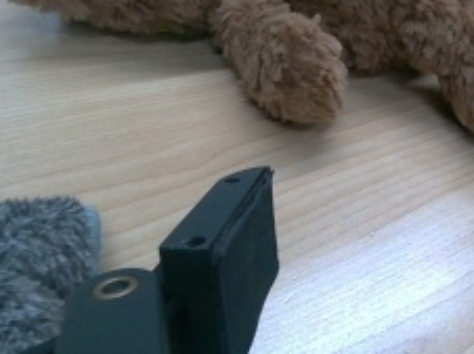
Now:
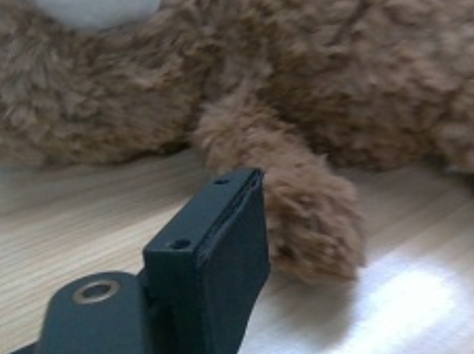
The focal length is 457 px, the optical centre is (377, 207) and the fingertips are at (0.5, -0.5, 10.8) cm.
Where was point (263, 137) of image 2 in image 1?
[274, 10]
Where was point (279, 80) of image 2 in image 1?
out of view
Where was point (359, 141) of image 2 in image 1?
[344, 32]
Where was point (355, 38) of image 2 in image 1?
out of view
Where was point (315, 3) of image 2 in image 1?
out of view
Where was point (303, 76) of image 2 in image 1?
out of view
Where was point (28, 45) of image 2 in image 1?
out of view
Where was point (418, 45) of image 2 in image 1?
out of view
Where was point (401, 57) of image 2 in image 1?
out of view
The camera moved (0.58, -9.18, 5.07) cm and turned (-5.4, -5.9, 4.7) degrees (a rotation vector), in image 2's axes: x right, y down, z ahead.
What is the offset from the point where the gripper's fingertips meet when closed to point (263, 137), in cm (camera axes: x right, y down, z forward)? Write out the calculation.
In image 1: (274, 10)
Lens distortion: small
Without the rotation = (274, 10) rotated by (5.4, 5.9, -4.7) degrees = (301, -31)
Shift in y = -31 - 137 = -168 px
Pixels from centre = -31 - 207 = -238 px
Depth = (focal length * move down - pixels from centre * move ahead) / shift = (457 * (-9.18) - (-238) * 5.07) / (-168) = (-4195.26 - (-1206.66)) / (-168) = -2988.6 / (-168) = 17.8 cm
Right of the camera = (x - centre x) * depth / focal length = (263 - 377) * 17.8 / 457 = -4.4 cm
Down from the camera = (y - centre y) * depth / focal length = (137 - 207) * 17.8 / 457 = -2.7 cm
Offset = (right, down, depth) - fingertips = (-4.4, -2.7, 17.8) - (0.5, -0.5, 10.8) = (-4.9, -2.2, 7.0) cm
Between the fingers? no
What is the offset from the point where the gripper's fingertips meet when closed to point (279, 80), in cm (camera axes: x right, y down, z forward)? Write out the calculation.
In image 1: out of view, so can't triangulate
Depth ~ 18.0 cm
Right of the camera = (x - centre x) * depth / focal length = (279 - 377) * 18.0 / 457 = -3.9 cm
Down from the camera = (y - centre y) * depth / focal length = (80 - 207) * 18.0 / 457 = -5.0 cm
Offset = (right, down, depth) - fingertips = (-3.9, -5.0, 18.0) - (0.5, -0.5, 10.8) = (-4.4, -4.5, 7.2) cm
Between the fingers? no
